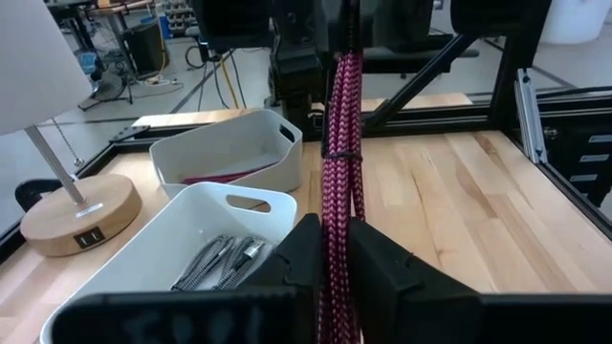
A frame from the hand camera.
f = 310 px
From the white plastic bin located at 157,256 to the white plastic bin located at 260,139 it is 27cm.
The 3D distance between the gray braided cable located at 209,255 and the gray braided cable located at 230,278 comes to 5cm.
